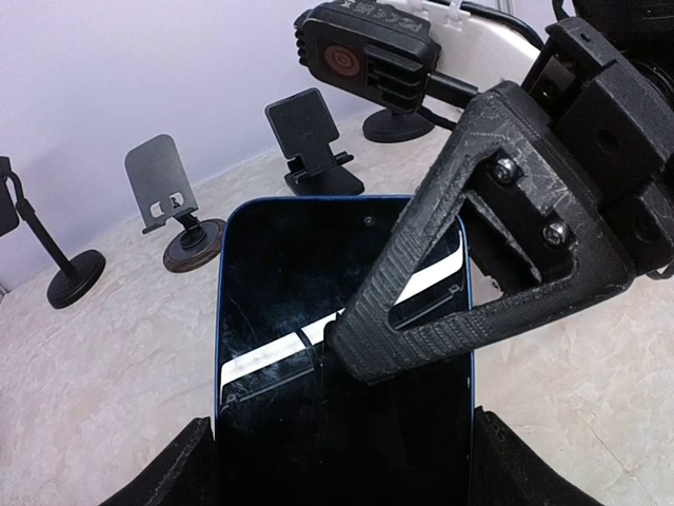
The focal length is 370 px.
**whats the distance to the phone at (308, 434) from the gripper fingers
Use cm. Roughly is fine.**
approximately 1 cm

